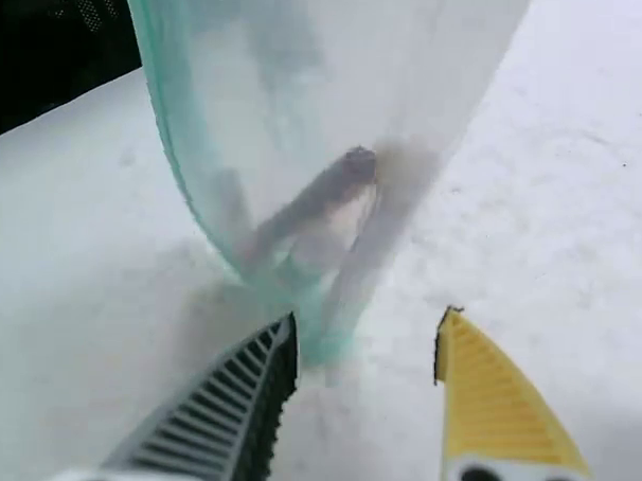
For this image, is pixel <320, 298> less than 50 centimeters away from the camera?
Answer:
Yes.
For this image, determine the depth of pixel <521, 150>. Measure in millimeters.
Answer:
320 millimeters or so.
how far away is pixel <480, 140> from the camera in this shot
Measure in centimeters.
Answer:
Around 33.2 centimeters.
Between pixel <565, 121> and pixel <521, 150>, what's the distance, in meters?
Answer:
approx 0.042 meters
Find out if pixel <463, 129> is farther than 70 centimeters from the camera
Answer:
No.
